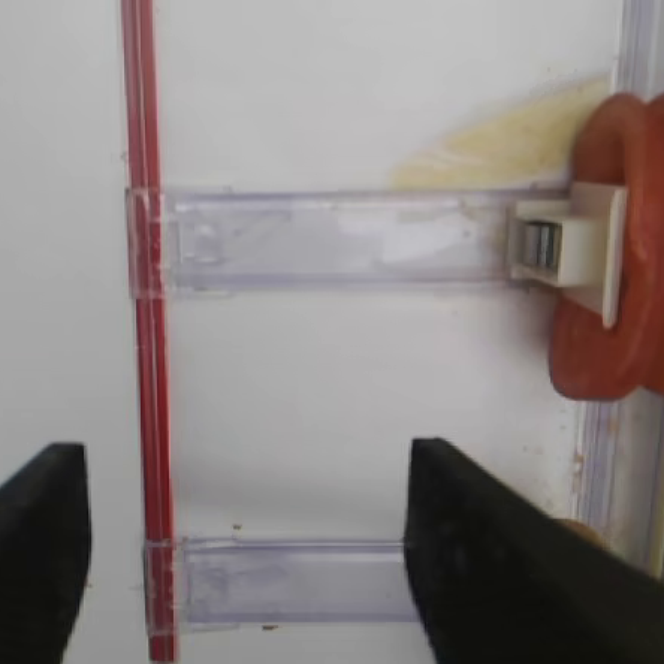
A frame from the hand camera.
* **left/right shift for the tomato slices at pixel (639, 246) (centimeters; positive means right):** 11.2
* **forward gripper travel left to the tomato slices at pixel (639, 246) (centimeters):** 9.9
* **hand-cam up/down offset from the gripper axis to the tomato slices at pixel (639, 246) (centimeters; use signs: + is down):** -1.5
